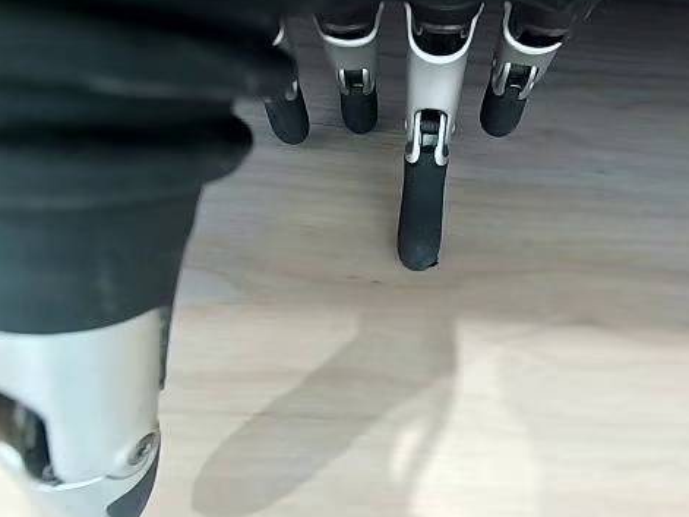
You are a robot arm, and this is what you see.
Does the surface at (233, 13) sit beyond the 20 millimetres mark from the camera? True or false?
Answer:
True
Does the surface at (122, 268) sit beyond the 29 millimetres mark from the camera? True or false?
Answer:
True
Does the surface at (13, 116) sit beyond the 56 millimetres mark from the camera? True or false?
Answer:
False
